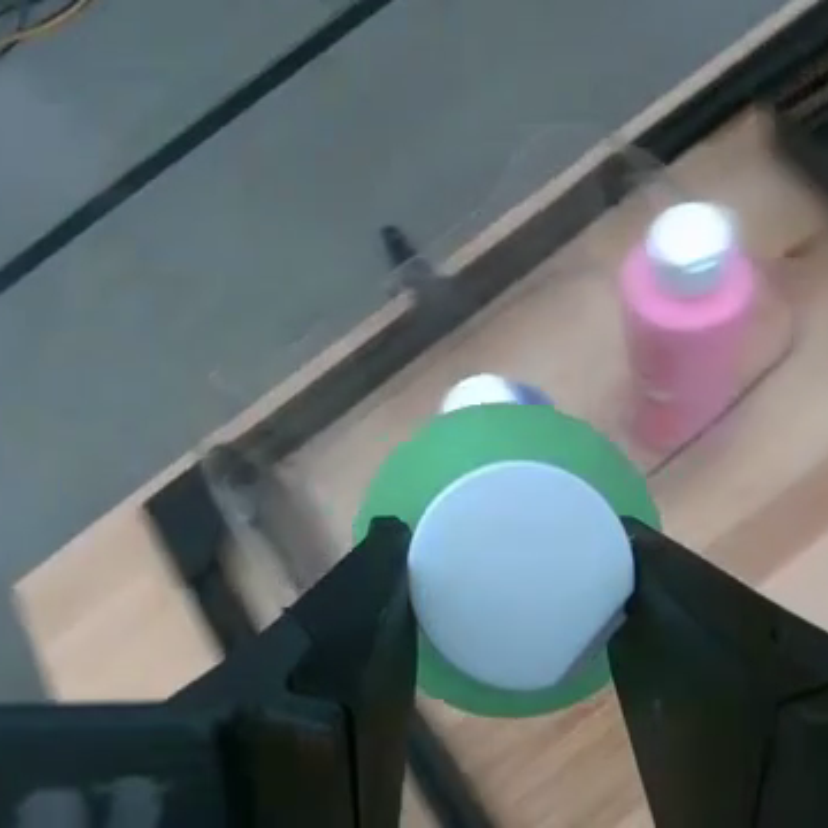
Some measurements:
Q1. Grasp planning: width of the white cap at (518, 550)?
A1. It's about 2.6 centimetres across.

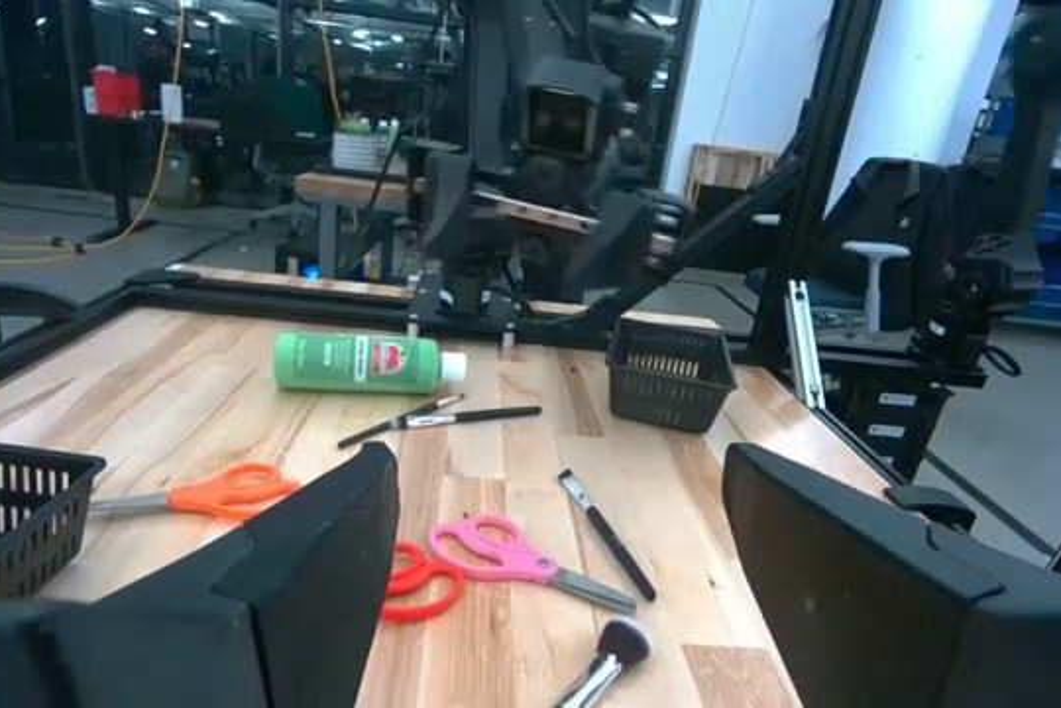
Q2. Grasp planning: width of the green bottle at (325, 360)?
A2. It's about 4.7 centimetres across.

